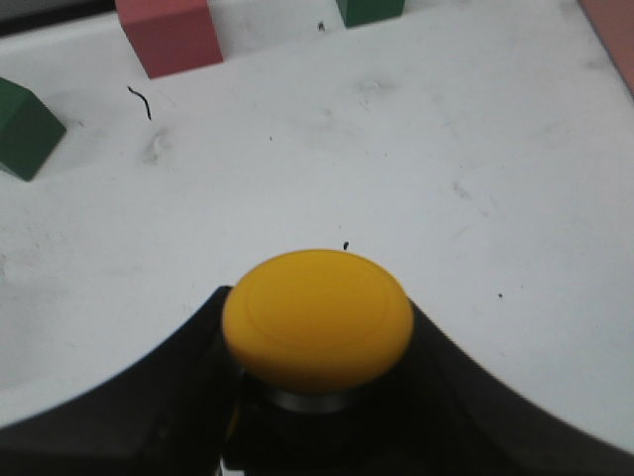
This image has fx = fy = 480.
the round yellow-orange cap breadth: 3.8 cm.
distance the round yellow-orange cap at (318,321) to the red cube at (170,34): 30.7 cm.
